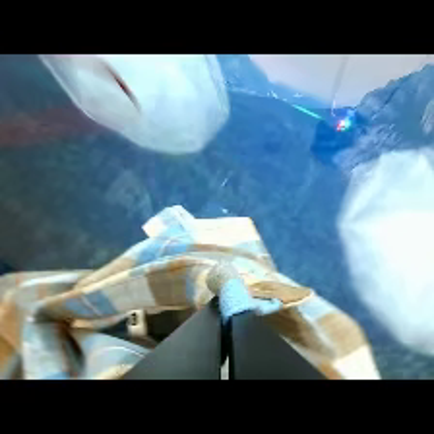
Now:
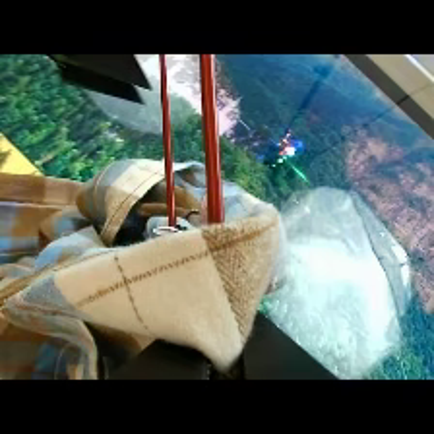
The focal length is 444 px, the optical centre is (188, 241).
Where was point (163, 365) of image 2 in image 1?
on the gripper
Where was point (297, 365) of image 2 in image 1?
on the gripper
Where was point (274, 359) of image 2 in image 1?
on the gripper
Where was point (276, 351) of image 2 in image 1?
on the gripper
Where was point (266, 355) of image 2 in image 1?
on the gripper
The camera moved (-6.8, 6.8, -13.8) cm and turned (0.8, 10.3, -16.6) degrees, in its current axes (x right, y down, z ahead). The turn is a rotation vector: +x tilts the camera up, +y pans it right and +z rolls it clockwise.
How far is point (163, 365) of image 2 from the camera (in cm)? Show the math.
Match in image 1: it moves with the camera, so can't triangulate
Depth: about 11.0 cm
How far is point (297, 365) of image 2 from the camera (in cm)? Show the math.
Match in image 1: it moves with the camera, so can't triangulate
Depth: about 11.1 cm
